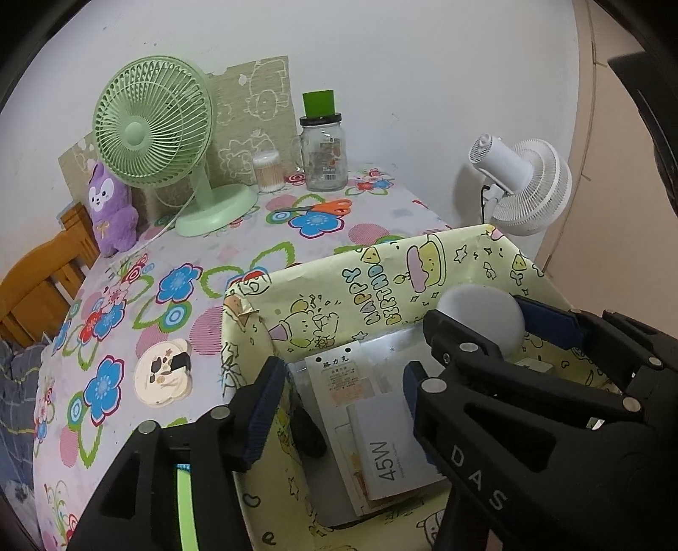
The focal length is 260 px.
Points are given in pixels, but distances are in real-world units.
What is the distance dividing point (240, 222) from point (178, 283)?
0.500ft

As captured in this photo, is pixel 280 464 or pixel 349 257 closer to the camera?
pixel 280 464

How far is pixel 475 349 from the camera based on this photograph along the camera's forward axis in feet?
0.27

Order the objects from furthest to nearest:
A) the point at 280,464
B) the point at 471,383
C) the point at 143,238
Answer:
the point at 143,238
the point at 280,464
the point at 471,383

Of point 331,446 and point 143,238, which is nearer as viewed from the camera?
point 331,446

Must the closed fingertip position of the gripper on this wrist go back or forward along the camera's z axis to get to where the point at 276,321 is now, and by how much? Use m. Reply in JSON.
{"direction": "forward", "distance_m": 0.036}

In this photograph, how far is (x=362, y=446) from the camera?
0.12 meters

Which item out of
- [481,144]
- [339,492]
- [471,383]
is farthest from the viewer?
[481,144]

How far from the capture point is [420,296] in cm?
19.0

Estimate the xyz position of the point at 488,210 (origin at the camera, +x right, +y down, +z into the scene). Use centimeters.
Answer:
(38.5, -22.4, 58.0)

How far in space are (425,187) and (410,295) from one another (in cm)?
60.0

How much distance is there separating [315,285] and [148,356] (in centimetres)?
21.4

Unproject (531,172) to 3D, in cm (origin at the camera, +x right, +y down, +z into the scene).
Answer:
(47.1, -30.8, 46.6)

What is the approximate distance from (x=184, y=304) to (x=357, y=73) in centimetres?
55.9

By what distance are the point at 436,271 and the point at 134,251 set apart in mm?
522

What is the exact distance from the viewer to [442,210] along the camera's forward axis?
2.433 feet

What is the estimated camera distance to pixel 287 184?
19.64 inches

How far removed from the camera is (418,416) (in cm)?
6.5

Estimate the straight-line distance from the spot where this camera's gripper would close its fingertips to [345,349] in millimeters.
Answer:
60

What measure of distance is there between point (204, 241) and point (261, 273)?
6.12 inches

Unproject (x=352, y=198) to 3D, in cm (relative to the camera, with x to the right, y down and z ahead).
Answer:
(1.8, -16.8, 42.5)

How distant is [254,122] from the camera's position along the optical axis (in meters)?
0.43

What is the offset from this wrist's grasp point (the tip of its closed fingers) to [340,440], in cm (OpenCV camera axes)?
(-0.1, 5.5, 1.4)

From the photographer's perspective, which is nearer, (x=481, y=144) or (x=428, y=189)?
(x=481, y=144)

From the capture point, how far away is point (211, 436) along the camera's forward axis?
2.44 inches

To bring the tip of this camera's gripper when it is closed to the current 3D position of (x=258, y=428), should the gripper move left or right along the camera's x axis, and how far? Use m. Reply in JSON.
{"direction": "left", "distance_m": 0.028}

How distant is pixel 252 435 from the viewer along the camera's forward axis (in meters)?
0.07
